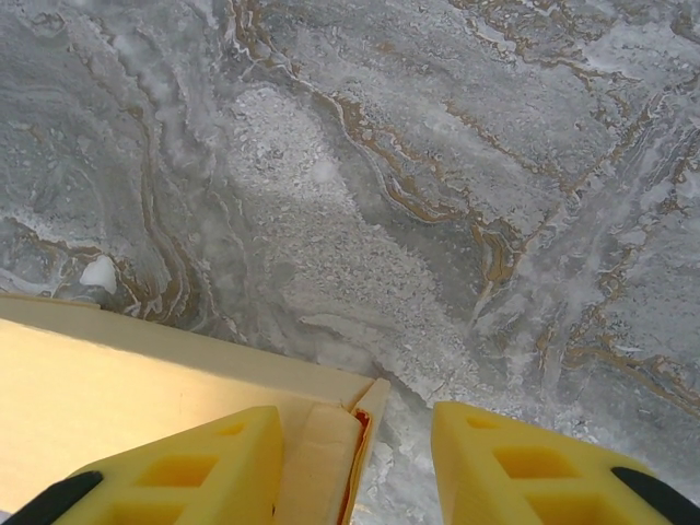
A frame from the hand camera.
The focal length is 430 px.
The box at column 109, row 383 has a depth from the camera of 10.7 cm.
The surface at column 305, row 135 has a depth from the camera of 22.0 cm.
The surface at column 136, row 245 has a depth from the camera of 22.0 cm.
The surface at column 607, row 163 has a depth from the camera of 19.9 cm.
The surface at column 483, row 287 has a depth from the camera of 19.6 cm.
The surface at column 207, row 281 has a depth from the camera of 21.2 cm.
